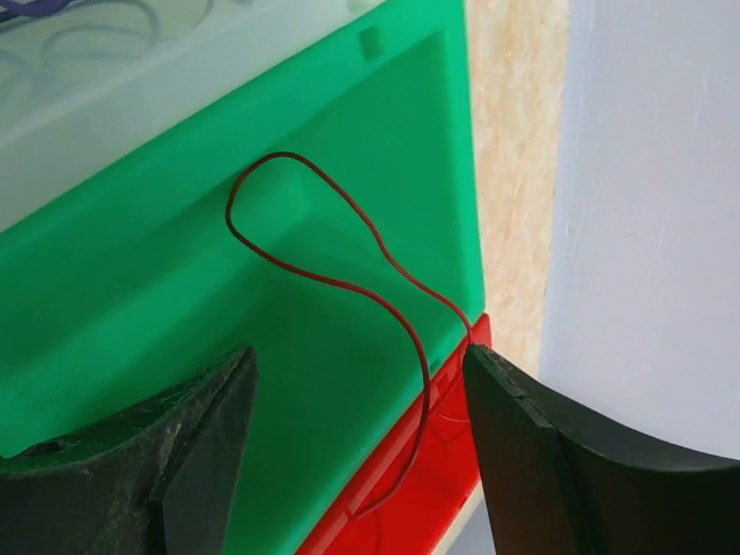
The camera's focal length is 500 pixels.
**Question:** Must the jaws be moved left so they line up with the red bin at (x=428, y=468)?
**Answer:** No.

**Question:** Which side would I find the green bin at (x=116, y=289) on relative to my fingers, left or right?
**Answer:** Left.

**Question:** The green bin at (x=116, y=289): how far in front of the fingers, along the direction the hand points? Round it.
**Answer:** 0.02 m.

